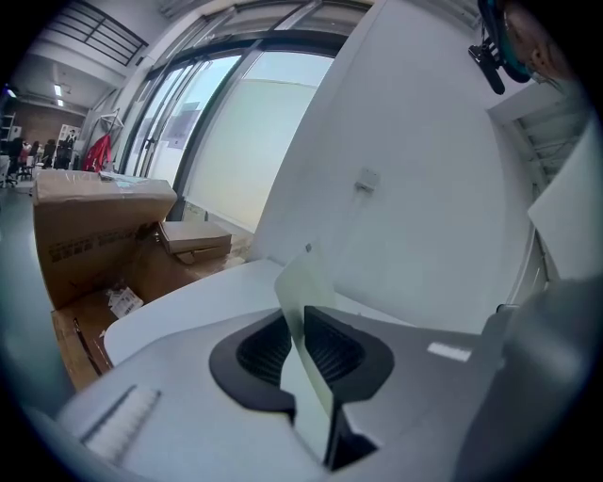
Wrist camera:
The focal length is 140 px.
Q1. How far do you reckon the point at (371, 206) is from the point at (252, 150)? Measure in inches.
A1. Looks like 34.9 inches.

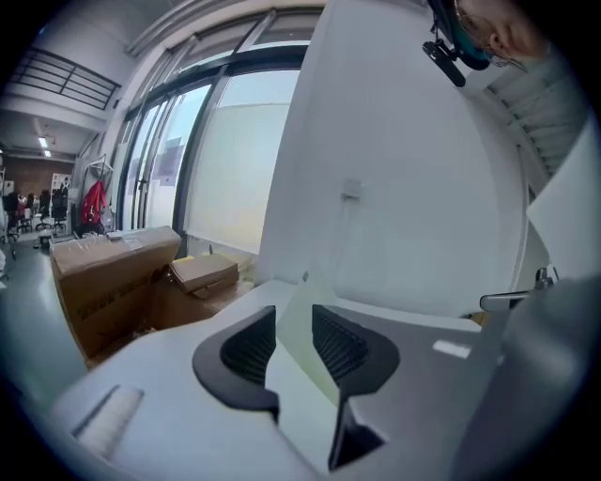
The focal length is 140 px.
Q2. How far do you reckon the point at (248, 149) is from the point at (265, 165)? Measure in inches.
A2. Looks like 8.5 inches.

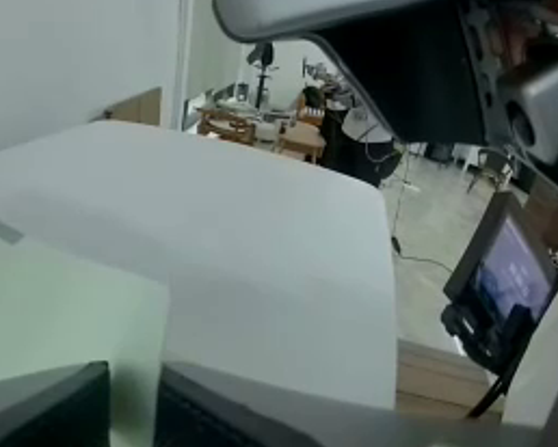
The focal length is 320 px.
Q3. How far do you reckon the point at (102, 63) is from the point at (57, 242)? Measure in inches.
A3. Looks like 32.3 inches.

